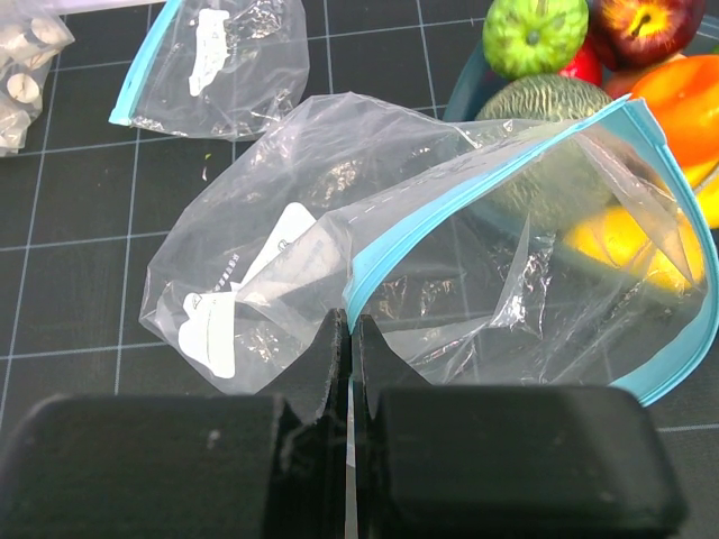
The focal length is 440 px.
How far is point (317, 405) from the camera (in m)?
0.075
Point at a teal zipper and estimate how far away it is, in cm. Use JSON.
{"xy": [120, 117], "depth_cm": 41.0}
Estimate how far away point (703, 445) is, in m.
0.340
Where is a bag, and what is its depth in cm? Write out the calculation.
Location: (220, 66)
Opposite edges: (129, 70), (308, 70)
Span in pixels = 308 − 129 = 179 px
True span ≈ 17.7 cm
Depth = focal length × true span ÷ span in pixels = 440 × 17.7 ÷ 179 = 43.5 cm
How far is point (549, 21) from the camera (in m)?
0.323
